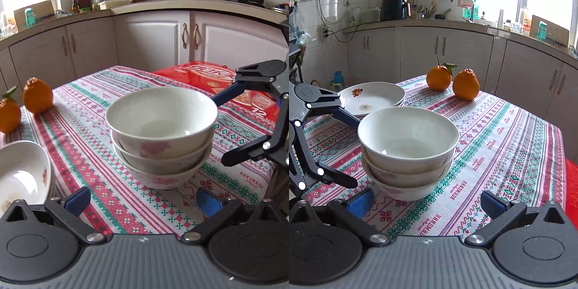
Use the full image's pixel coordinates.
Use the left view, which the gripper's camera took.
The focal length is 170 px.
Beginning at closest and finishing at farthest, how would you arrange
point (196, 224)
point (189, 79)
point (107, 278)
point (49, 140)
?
point (107, 278) < point (196, 224) < point (49, 140) < point (189, 79)

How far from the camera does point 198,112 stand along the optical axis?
180 millimetres

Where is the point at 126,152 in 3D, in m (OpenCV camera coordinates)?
(-0.015, 0.007, 0.145)

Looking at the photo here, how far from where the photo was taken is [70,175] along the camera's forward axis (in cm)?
21.5

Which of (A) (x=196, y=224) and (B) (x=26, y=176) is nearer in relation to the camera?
(A) (x=196, y=224)

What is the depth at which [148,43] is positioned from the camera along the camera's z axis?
2.994 feet

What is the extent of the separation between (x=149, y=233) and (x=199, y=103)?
0.498 feet

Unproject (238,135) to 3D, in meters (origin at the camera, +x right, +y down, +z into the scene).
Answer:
(0.167, -0.017, 0.260)

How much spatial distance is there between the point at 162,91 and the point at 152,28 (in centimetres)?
88.2

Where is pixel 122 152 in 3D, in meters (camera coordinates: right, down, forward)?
(-0.020, 0.008, 0.152)

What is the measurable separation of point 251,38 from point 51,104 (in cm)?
81.0

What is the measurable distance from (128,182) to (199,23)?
0.835 metres

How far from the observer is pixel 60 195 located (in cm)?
19.2

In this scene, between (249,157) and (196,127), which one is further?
(196,127)

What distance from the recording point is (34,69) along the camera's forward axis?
2.532ft

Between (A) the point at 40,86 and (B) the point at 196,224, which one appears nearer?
(B) the point at 196,224

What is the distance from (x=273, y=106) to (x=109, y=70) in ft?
1.823

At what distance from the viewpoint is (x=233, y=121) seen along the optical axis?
28.9cm

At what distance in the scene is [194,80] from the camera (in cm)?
47.0

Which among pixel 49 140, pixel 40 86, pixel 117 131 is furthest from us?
pixel 40 86

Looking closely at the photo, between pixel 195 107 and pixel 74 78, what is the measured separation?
1083 mm

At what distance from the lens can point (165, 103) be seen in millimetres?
203

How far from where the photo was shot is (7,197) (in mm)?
181
